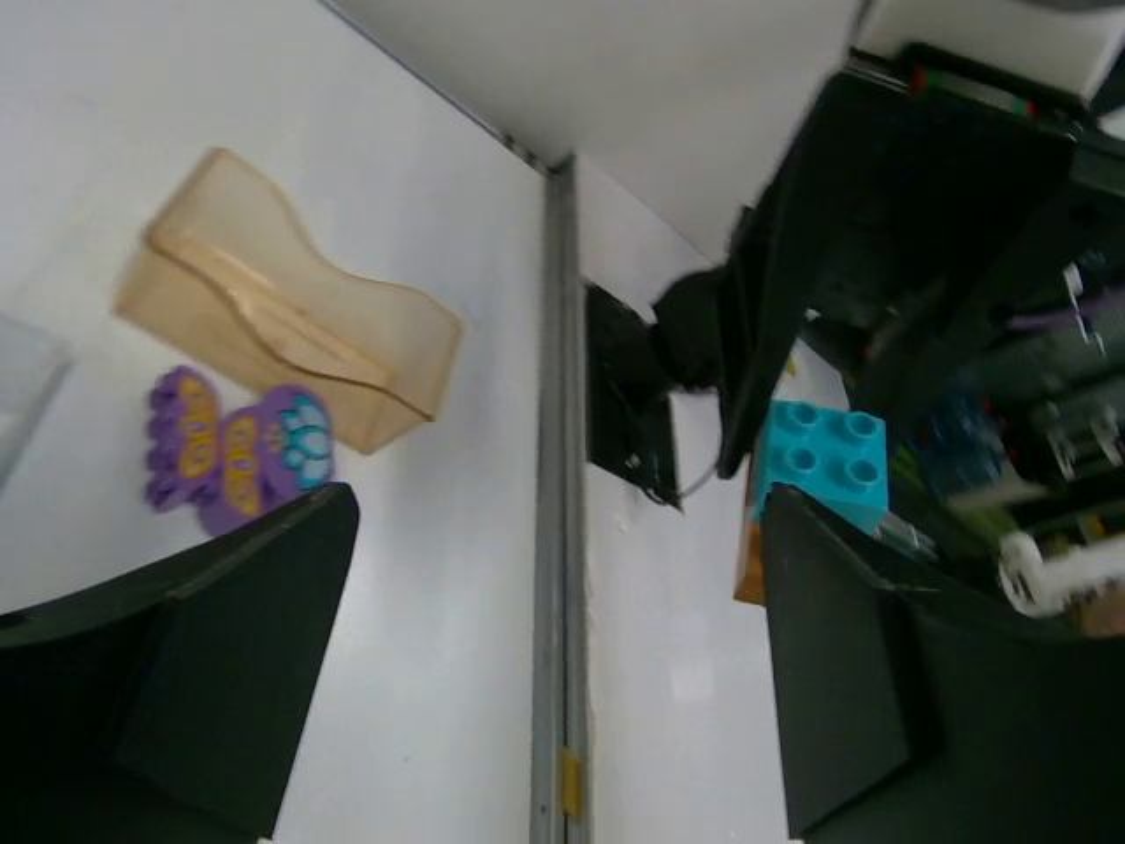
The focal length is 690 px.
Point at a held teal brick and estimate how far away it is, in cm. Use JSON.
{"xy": [818, 463], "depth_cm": 18.6}
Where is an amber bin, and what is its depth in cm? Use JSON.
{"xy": [282, 317], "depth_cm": 40.6}
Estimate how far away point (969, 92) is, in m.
0.172
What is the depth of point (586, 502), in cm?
52.4
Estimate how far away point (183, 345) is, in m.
0.355
